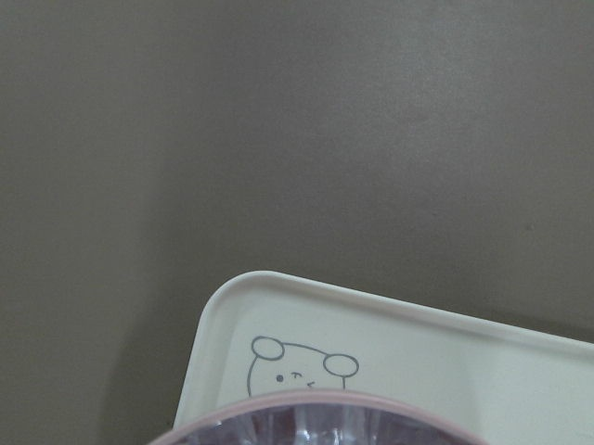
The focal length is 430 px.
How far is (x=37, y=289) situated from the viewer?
0.809ft

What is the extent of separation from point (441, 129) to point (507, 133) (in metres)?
0.04

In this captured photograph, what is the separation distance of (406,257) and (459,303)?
3.9 cm

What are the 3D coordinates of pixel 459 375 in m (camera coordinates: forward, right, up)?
(0.236, 0.089, -0.085)

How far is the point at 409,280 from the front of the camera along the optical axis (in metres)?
0.24

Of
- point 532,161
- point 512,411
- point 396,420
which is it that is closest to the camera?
point 396,420

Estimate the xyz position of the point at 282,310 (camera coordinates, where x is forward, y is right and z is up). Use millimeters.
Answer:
(241, -9, -50)

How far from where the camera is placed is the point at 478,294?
244mm

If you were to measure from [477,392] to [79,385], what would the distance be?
0.724ft

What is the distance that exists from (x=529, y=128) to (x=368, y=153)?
0.319 feet

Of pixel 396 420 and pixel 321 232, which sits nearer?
pixel 396 420

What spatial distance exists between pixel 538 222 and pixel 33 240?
0.965ft

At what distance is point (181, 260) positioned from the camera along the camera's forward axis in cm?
24.8

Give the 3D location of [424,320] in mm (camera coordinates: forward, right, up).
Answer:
(239, 71, -55)

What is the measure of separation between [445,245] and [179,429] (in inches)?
6.70

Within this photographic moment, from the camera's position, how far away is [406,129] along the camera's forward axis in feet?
0.84

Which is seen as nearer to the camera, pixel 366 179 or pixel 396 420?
pixel 396 420

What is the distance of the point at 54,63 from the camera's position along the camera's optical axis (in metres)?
0.26

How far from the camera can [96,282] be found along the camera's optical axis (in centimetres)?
24.7

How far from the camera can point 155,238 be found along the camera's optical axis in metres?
0.25

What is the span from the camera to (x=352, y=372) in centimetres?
23.6

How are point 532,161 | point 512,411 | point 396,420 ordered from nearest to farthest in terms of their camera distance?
point 396,420
point 512,411
point 532,161
